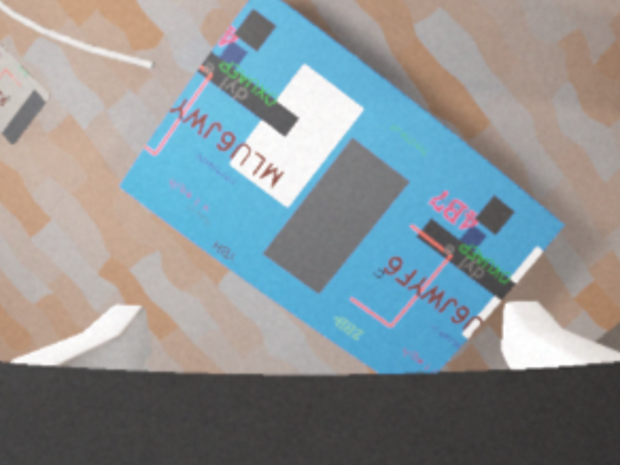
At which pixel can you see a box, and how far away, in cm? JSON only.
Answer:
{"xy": [338, 194], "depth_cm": 42.6}

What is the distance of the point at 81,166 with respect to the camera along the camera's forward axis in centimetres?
49.2

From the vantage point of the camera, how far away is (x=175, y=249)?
50.5 centimetres

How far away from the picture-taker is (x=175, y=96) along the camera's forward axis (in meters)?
0.473

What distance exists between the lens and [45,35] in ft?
1.511

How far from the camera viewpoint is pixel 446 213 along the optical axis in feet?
1.396

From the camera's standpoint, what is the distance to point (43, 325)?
53.2 cm

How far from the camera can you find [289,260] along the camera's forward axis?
1.445 ft

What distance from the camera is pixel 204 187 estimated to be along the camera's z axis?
0.430m
